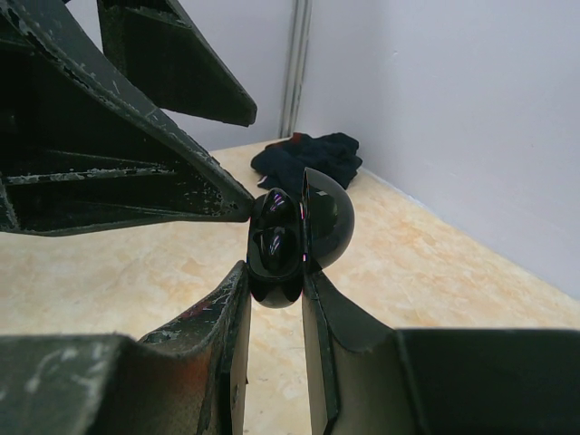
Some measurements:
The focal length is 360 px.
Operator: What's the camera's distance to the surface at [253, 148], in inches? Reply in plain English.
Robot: From where the picture was taken, the surface at [253, 148] is about 33.0in away.
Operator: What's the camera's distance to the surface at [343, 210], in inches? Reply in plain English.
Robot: From where the picture was taken, the surface at [343, 210] is about 4.9in away.
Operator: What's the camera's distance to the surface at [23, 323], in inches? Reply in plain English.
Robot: From where the picture was taken, the surface at [23, 323] is about 15.2in away.
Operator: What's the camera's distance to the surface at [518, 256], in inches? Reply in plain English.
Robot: From where the picture was taken, the surface at [518, 256] is about 23.3in away.
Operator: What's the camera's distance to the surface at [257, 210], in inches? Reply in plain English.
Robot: From where the picture was taken, the surface at [257, 210] is about 5.5in away.
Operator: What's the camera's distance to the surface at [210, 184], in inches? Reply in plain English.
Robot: From where the picture was taken, the surface at [210, 184] is about 5.0in away.
